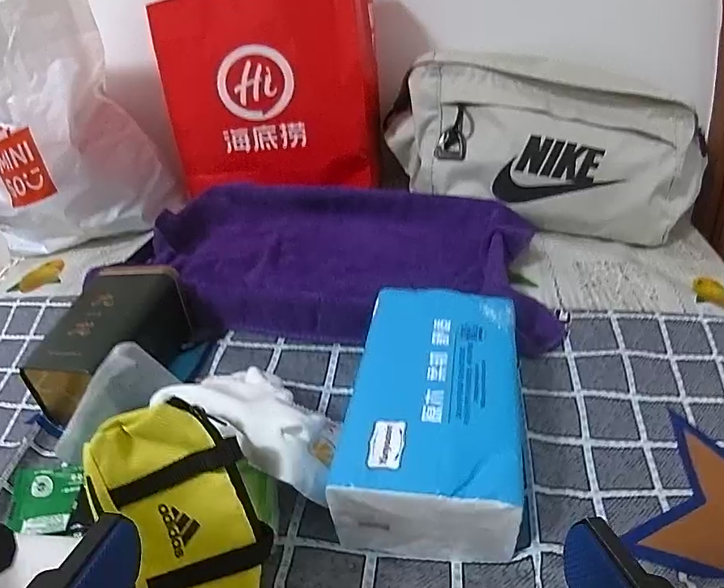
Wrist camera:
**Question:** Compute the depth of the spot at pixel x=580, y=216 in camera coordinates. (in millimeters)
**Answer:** It's roughly 482 mm from the lens.

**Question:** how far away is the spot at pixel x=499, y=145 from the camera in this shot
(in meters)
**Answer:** The depth is 0.480 m.

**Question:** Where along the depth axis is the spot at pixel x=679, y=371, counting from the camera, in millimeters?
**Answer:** That's 314 mm.

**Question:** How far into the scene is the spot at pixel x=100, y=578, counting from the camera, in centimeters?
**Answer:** Around 7.6 cm.

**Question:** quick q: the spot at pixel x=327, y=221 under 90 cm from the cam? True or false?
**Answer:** True.

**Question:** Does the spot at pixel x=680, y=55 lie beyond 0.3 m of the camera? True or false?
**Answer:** True.

